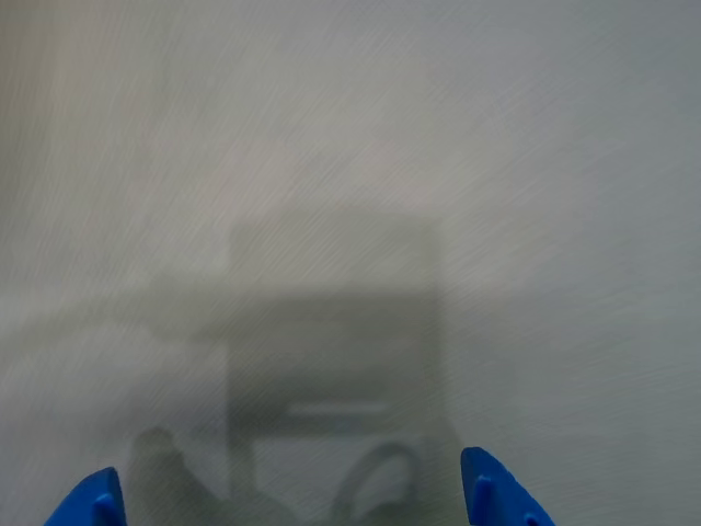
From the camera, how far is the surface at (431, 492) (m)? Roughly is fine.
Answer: 0.11 m
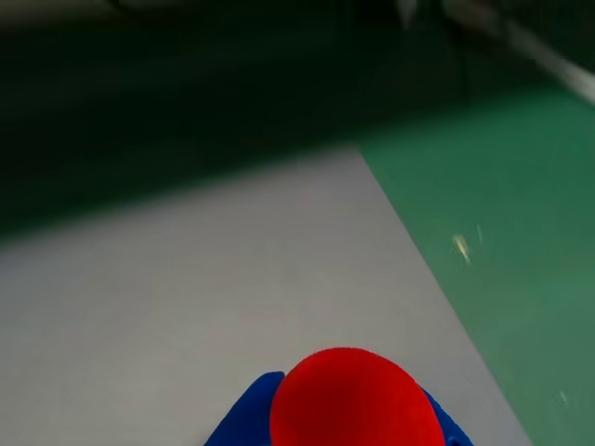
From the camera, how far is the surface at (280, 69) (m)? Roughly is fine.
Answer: 0.27 m
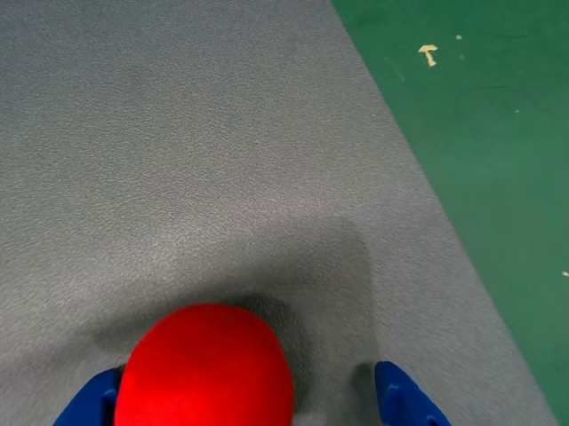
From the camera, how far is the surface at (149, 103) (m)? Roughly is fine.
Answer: 0.11 m
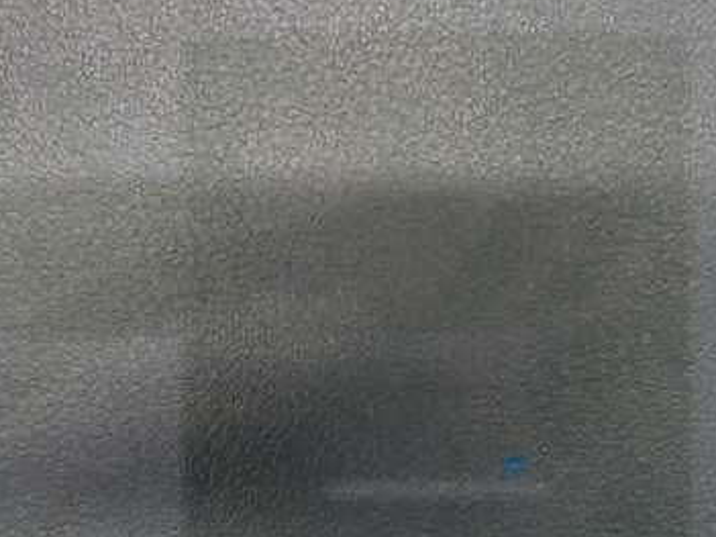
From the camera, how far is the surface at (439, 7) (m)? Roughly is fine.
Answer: 0.08 m
